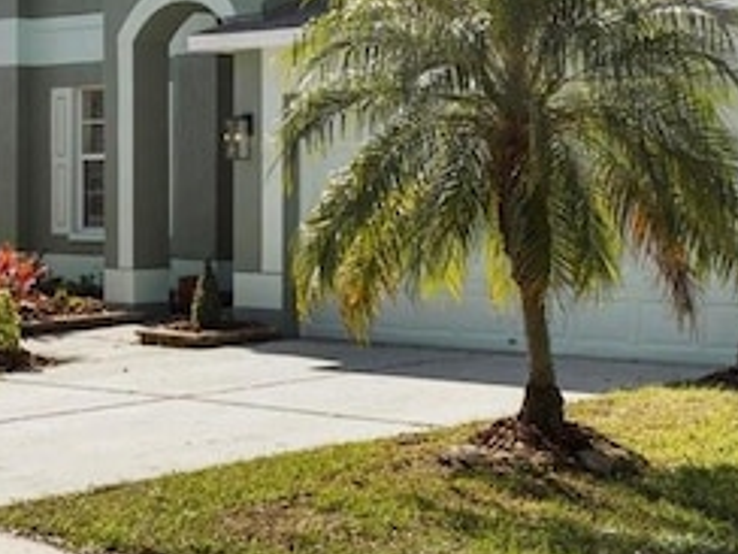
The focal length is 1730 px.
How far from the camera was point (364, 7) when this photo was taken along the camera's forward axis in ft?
36.0

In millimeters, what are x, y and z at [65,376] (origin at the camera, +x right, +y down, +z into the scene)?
(-2791, 912, 16668)

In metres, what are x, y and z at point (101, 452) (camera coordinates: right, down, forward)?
(-1.80, 1.18, 12.20)

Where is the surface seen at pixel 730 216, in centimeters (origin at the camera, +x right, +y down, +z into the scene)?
(220, -36, 1039)

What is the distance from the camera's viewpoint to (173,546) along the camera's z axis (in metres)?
8.97

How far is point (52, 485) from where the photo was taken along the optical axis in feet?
35.9

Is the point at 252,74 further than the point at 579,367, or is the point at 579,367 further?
the point at 252,74

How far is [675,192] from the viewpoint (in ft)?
33.8

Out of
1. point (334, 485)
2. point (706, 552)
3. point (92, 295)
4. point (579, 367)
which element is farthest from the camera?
point (92, 295)

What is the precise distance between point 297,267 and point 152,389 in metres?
5.07

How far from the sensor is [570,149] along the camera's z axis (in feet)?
34.4

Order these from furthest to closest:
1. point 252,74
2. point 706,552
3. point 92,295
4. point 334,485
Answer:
point 92,295 > point 252,74 > point 334,485 > point 706,552

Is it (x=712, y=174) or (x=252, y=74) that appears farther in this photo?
(x=252, y=74)

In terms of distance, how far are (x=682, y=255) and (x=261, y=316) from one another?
31.7 feet

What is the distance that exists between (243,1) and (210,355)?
4646 millimetres

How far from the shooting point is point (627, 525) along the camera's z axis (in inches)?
358

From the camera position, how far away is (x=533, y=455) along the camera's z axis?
424 inches

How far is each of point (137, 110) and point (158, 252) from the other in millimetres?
1815

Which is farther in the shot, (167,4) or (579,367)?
(167,4)

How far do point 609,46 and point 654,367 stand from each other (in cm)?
613

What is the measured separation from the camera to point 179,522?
31.3 feet

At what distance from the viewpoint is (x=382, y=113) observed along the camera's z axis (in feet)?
35.5

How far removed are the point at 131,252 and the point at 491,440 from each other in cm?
1167
